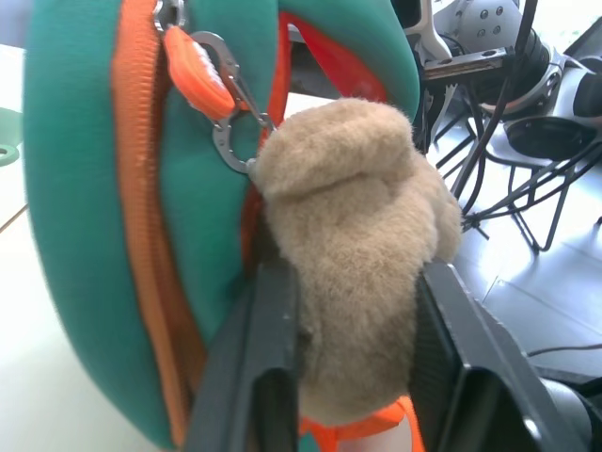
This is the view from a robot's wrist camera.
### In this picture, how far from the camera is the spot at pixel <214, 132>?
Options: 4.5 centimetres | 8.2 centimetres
8.2 centimetres

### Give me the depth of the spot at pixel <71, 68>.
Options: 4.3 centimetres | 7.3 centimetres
7.3 centimetres

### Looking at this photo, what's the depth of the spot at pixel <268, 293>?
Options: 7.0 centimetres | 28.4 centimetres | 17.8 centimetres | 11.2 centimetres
7.0 centimetres

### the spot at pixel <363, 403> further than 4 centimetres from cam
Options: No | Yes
Yes

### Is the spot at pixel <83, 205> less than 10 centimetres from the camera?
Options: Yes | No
Yes

